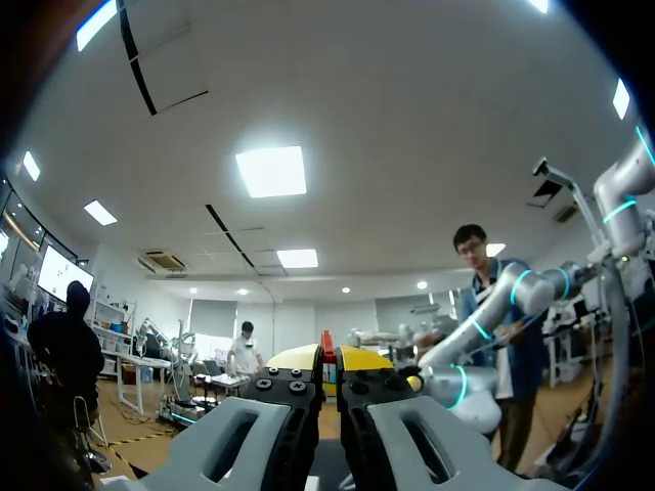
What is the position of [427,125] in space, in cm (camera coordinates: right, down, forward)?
(77.6, -104.3, 142.7)

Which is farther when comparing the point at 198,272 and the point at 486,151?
the point at 198,272

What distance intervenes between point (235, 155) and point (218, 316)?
16.299 ft

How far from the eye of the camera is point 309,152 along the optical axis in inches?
67.06

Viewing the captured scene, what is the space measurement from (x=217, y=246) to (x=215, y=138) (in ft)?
6.277

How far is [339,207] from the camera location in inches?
94.26

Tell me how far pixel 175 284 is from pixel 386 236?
15.907 feet

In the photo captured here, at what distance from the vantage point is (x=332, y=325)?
5071 mm

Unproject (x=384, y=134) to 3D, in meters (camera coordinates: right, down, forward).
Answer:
(0.425, -0.968, 1.550)

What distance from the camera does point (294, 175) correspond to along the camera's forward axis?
189.3cm

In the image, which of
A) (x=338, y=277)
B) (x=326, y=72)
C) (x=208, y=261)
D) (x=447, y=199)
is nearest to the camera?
(x=326, y=72)

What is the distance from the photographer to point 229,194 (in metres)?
2.050

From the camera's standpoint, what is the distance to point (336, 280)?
4.198 metres

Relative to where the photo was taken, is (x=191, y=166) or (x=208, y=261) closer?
(x=191, y=166)

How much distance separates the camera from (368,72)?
1.052 meters

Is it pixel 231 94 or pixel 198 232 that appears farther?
pixel 198 232

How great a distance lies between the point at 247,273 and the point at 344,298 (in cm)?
243.2

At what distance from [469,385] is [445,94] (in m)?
1.765

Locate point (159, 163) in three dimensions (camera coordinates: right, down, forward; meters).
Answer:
(-1.681, -0.872, 1.467)

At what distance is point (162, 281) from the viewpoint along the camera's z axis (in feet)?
13.154

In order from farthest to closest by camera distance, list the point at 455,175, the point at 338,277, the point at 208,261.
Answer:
the point at 338,277 > the point at 208,261 > the point at 455,175

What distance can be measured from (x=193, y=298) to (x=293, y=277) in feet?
11.588

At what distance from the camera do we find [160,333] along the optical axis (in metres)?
1.868
